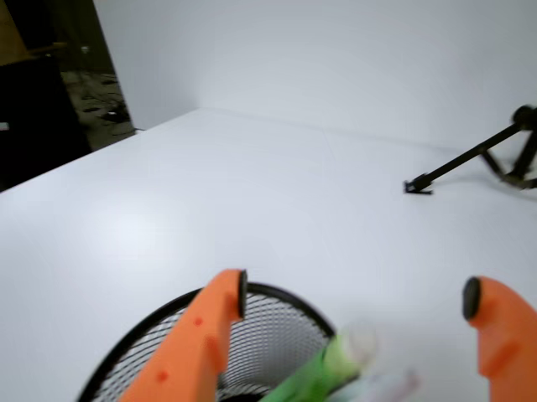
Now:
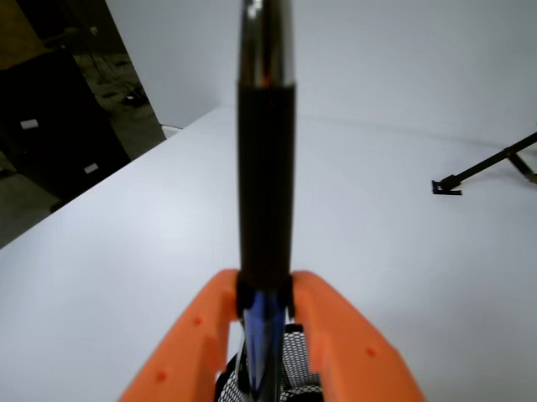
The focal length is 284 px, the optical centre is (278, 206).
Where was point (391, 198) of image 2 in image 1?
[362, 195]
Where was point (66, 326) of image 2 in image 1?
out of view
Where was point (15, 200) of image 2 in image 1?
out of view
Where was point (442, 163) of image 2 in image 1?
[414, 167]
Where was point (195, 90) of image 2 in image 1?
[172, 94]
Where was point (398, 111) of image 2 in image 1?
[371, 118]
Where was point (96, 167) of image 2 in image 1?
hidden
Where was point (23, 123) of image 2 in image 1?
out of view
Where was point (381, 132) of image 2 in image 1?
[355, 139]
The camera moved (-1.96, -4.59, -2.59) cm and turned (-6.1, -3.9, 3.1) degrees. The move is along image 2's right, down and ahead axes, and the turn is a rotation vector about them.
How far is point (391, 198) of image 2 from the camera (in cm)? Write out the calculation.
Same point in image 1: (362, 195)
Lens distortion: small
Without the rotation = (362, 195) rotated by (6.1, 3.9, -3.1) degrees = (383, 159)
Shift in y = 159 - 198 = -39 px
Pixels from centre = 159 - 206 = -47 px
Depth = (focal length × move down - pixels from centre × move ahead) / shift = (284 × (-4.59) - (-47) × (-2.59)) / (-39) = (-1303.56 - 121.73) / (-39) = -1425.29 / (-39) = 36.5 cm
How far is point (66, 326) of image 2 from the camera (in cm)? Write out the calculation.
Same point in image 1: out of view, so can't triangulate
Estimated depth ≈ 29.0 cm
